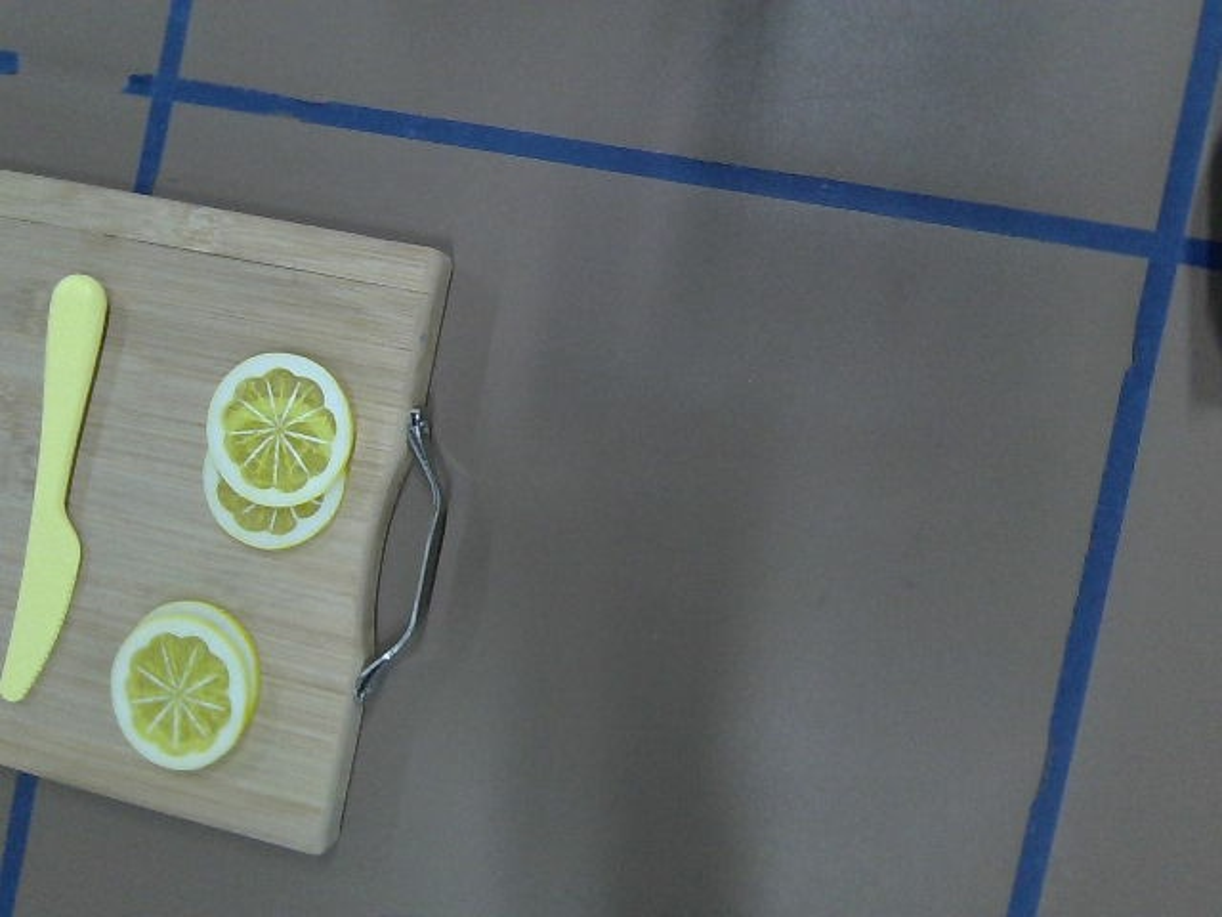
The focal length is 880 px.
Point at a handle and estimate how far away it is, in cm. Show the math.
Location: (79, 300)
Edge pixels: (62, 505), (80, 276)
Span in the image = √((80 − 62)² + (505 − 276)²) = 230 px
Physical span ≈ 9.0 cm
Depth = focal length × physical span ÷ span in the image = 880 × 9.0 ÷ 230 = 34.4 cm
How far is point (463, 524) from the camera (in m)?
0.34
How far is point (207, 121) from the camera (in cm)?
36.1
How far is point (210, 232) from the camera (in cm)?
34.4
